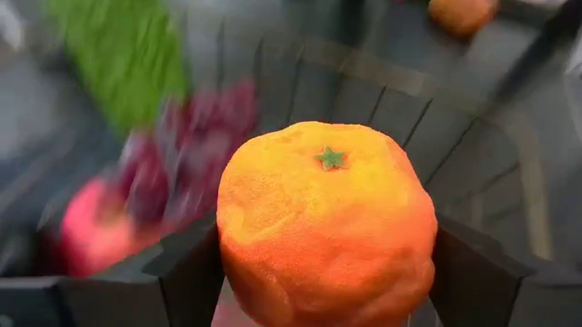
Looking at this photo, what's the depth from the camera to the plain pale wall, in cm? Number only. Not found
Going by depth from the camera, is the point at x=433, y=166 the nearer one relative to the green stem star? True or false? False
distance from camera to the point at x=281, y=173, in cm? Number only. 8.1
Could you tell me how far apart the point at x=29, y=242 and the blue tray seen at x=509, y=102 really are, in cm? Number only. Not in view
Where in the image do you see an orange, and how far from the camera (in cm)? x=327, y=222, 7.1 centimeters
